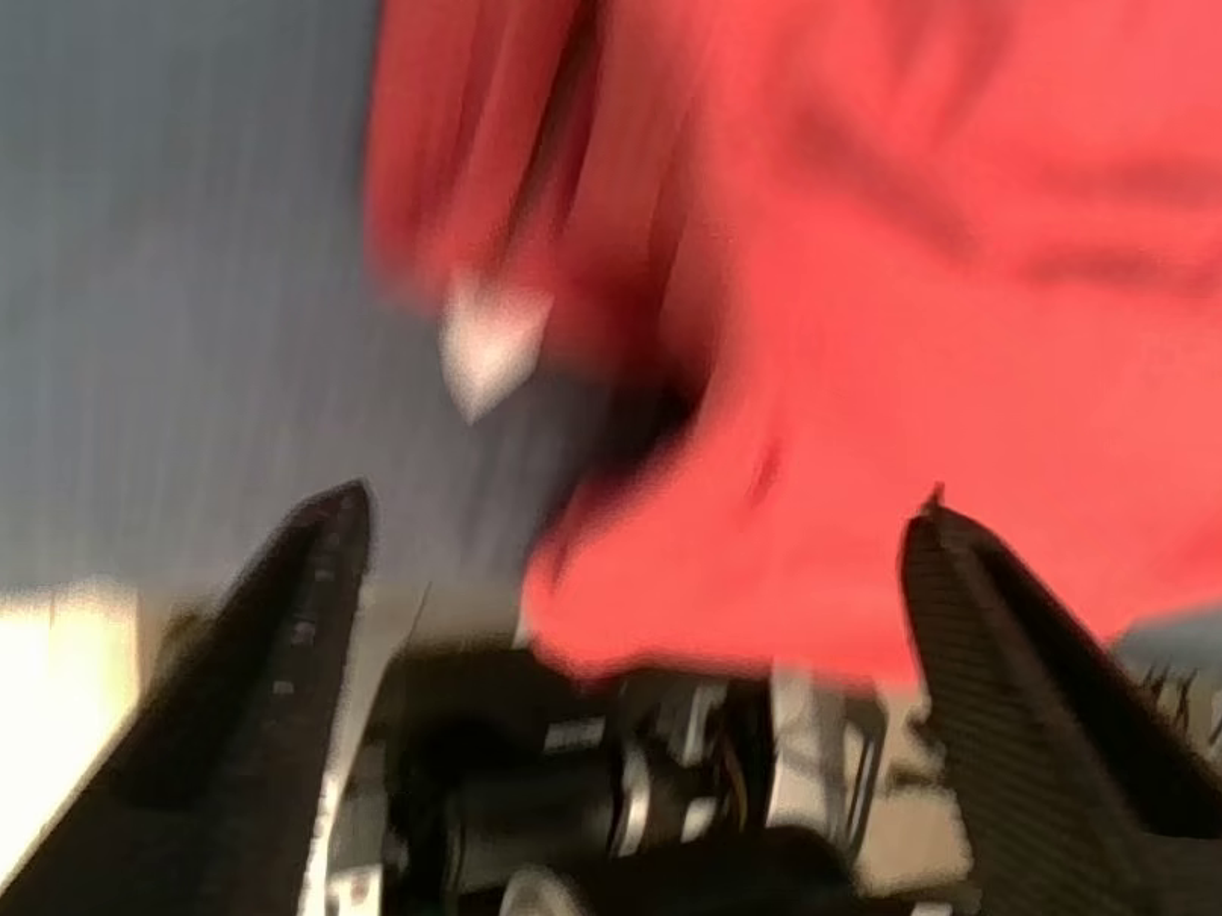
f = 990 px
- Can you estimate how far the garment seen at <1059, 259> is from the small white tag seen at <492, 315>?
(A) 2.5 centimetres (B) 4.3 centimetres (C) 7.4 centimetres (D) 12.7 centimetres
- D
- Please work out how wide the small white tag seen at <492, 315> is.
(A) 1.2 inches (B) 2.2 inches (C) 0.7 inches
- C
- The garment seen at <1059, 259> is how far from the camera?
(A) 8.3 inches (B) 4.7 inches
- A
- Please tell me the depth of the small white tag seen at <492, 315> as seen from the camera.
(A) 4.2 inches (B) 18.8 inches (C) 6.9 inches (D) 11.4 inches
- C
